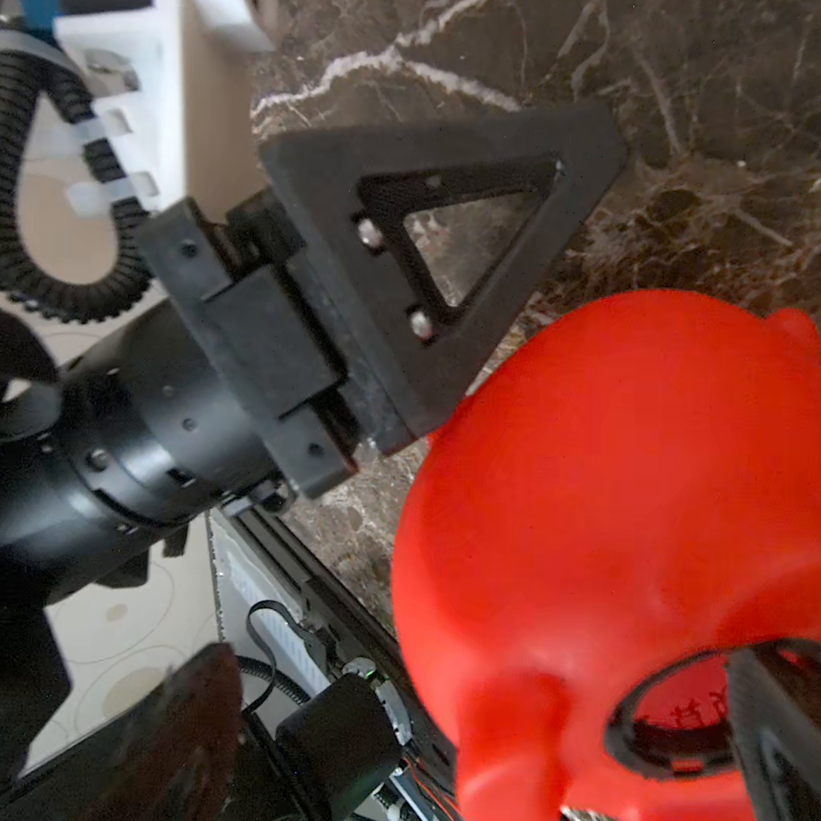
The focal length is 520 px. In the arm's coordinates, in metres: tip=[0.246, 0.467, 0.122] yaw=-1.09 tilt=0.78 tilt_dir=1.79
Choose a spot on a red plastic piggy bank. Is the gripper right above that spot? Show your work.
Red plastic piggy bank: at (652, 488)
Going straight down, the gripper lands at: (486, 667)
Offset right in the image ≈ 0.017 m
Offset up in the image ≈ 0.032 m
Image right, in the arm's axes = (cos(yaw), sin(yaw)) = (cos(-1.09), sin(-1.09)) = (0.462, -0.887)
Image up, in the arm's axes = (-sin(yaw), cos(yaw)) = (0.887, 0.462)
Move = offset right · image right + offset up · image up = 0.017 · (0.462, -0.887) + 0.032 · (0.887, 0.462) = (0.036, 0.000) m
Goal = tip + move = (0.246, 0.467) + (0.036, 0.000) = (0.282, 0.467) m
Length of the move = √(0.036² + 0.000²) = 0.036 m
Lined up (within 0.02 m)? 0.036 ≥ 0.02, so no
